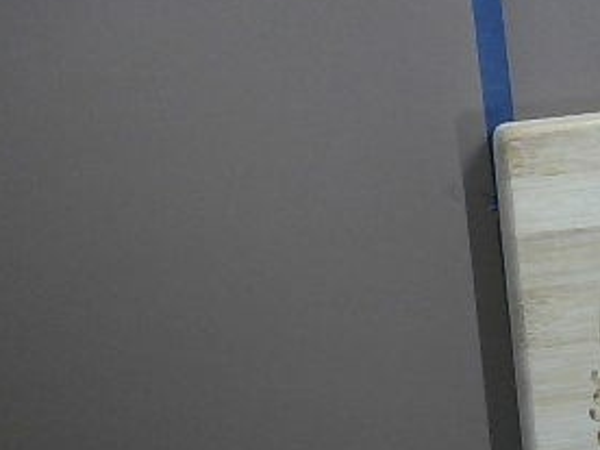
> distance camera the spot at pixel (392, 179)
Tell me briefly.
Roughly 35.1 centimeters.
> From the camera, how far is the spot at pixel (559, 259)? Tell me briefly.
Looks like 33.8 centimeters.
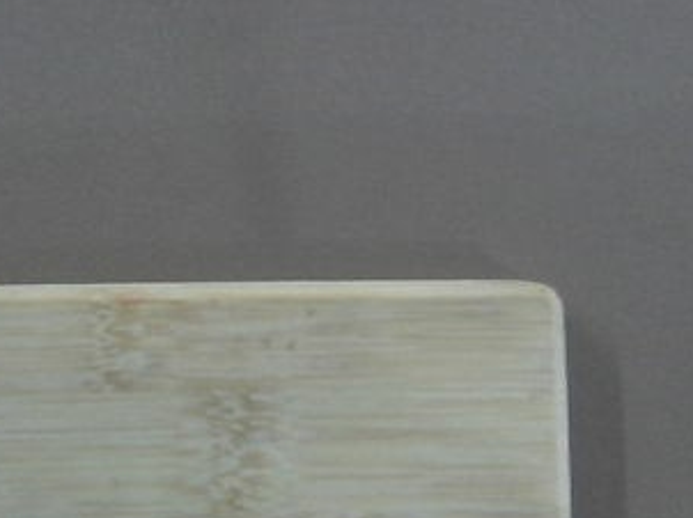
> distance camera the spot at pixel (434, 44)
Tell me briefly.
Roughly 18.6 centimeters.
> From the camera, how far is the spot at pixel (182, 154)? Tell me briefly.
Looks like 18.4 centimeters.
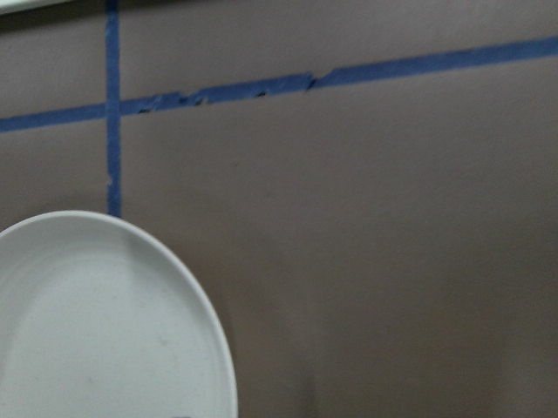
> distance camera the spot at pixel (235, 141)
Tell me briefly.
Roughly 23.6 centimeters.
> From the camera, how far is the spot at pixel (291, 234)? Tell me briefly.
Looks like 22.5 centimeters.
